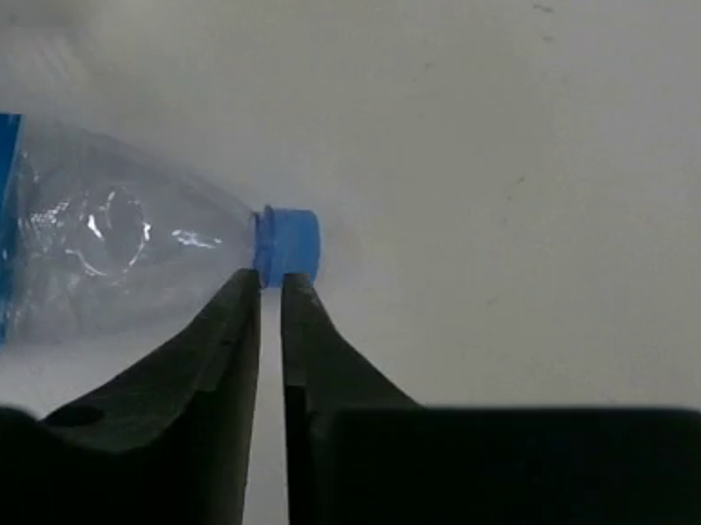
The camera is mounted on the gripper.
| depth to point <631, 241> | 14 in |
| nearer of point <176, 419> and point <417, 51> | point <176, 419> |
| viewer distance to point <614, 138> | 14 in |
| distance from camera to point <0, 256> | 9 in |
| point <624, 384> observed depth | 15 in |
